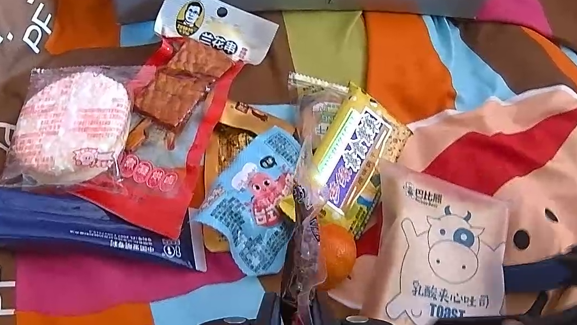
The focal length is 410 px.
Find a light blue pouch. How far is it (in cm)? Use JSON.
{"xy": [256, 200], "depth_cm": 23.1}
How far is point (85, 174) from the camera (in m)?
0.194
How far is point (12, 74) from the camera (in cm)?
22.4
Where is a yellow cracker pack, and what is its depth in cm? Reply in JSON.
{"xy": [355, 150], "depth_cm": 25.8}
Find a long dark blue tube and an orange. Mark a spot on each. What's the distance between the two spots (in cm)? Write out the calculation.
Long dark blue tube: pixel (57, 222), depth: about 18.5 cm
Orange: pixel (338, 255), depth: about 21.3 cm
Difference in the image plane: about 14.7 cm
Depth difference = 21.3 - 18.5 = 2.8 cm
Straight-line distance = sqrt(difference in the image plane^2 + depth difference^2) = sqrt(14.7^2 + 2.8^2) = 15.0 cm
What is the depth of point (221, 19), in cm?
26.1
